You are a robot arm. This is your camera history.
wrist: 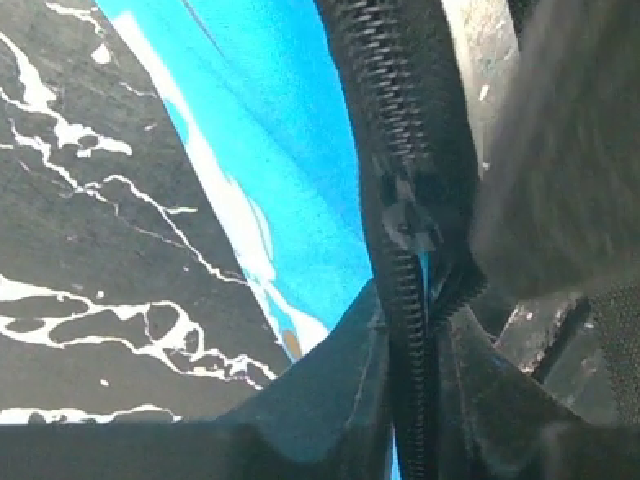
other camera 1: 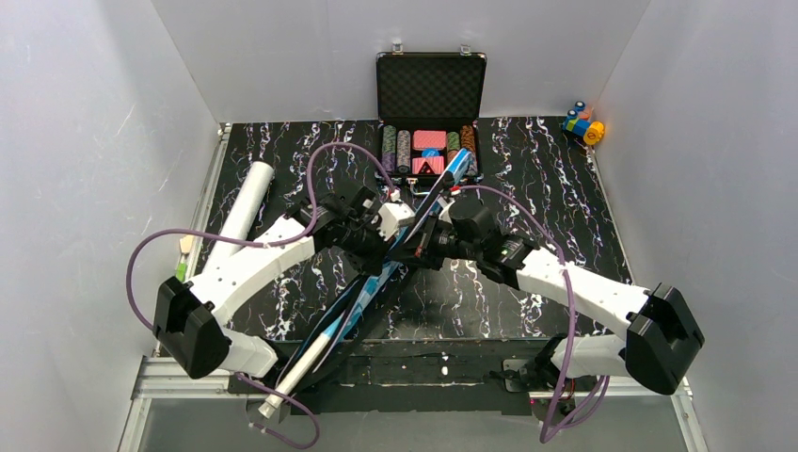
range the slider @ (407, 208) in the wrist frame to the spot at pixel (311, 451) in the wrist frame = 4.2 centimetres.
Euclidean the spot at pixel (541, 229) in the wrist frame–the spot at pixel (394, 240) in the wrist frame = 2.7 centimetres.
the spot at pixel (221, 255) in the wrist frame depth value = 29.0 centimetres.
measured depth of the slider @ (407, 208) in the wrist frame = 9.9 centimetres.
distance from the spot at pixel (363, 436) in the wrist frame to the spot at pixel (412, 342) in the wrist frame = 2.7 centimetres.
